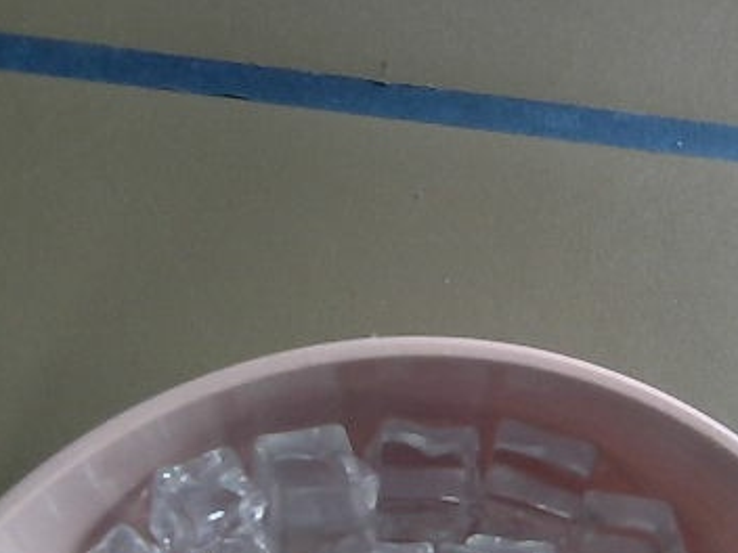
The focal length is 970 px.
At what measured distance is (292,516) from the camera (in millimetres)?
210

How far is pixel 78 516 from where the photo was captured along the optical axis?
19.3 centimetres

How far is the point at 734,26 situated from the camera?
27.6 cm

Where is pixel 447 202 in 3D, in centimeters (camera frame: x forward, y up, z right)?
(27.1, 2.1, 2.2)

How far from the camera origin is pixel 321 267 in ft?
0.882

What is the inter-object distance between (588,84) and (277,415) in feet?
0.454

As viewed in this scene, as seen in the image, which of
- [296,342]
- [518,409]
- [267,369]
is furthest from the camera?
[296,342]

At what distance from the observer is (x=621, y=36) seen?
0.275 m

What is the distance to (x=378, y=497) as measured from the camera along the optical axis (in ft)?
0.698

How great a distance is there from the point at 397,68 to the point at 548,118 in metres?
0.044

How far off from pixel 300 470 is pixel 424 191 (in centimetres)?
9.4

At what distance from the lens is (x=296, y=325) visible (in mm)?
268

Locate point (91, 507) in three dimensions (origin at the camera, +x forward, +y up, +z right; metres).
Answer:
(0.195, -0.046, -0.055)

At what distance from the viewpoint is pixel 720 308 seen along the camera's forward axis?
0.267 m

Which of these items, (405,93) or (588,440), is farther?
(405,93)

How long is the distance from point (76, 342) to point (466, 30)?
0.137 meters

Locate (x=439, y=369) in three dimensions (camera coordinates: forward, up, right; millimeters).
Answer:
(177, -17, 13)

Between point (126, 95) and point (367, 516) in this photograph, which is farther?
point (126, 95)

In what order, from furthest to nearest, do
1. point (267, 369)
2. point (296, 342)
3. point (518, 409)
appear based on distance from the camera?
1. point (296, 342)
2. point (518, 409)
3. point (267, 369)

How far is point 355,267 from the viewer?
0.882 ft

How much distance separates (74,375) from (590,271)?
0.143 meters

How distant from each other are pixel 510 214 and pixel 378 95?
0.049m
